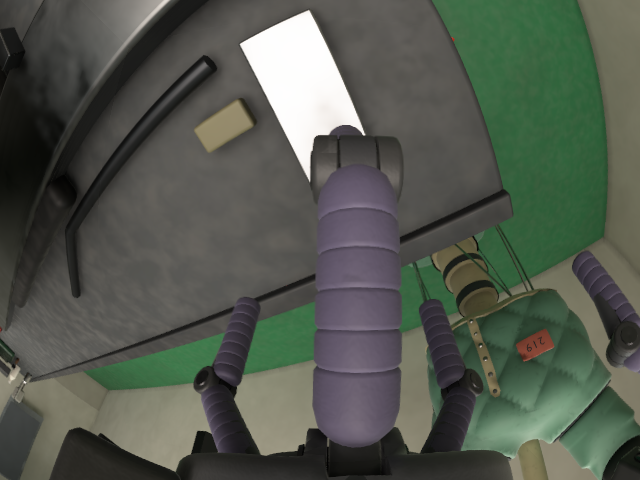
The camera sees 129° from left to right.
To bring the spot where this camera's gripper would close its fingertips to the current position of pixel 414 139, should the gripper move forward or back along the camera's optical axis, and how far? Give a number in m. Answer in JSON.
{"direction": "forward", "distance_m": 0.157}

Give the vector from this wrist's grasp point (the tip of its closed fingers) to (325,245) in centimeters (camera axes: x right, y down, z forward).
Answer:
(-0.9, -1.1, -8.7)

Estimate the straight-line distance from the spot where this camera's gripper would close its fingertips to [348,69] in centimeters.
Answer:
22.0

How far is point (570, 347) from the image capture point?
1.064 feet

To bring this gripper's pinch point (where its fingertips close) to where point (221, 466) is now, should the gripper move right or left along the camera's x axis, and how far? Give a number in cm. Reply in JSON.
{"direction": "left", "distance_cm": 2.6}

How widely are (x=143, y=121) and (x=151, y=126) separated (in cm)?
1.2

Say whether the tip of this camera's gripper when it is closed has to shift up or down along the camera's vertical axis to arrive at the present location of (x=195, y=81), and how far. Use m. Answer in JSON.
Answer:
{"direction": "up", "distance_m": 0.175}

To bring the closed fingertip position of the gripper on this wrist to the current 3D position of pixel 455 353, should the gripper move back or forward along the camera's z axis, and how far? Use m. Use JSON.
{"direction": "back", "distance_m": 0.019}

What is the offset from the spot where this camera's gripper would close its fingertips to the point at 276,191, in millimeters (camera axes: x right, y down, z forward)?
(-62, -70, 204)

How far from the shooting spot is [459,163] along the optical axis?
0.977 feet

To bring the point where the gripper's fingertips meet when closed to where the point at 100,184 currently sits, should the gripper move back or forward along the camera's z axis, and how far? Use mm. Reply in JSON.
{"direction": "forward", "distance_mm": 180}

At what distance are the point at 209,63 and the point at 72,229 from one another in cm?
37.7

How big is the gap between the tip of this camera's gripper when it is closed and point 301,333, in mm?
1855

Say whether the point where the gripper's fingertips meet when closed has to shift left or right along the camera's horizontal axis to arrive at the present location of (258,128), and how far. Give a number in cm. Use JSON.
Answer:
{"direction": "left", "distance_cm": 7.8}

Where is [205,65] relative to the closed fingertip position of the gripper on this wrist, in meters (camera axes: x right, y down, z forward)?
(-0.124, -0.186, 0.099)

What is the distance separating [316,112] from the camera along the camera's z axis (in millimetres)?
264

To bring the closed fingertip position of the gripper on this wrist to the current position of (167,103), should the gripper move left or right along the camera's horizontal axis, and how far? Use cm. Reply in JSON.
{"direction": "left", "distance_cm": 17.6}

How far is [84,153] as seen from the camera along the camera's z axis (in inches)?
12.00

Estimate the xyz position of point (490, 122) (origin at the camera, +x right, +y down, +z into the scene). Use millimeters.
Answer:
(748, -515, 1013)
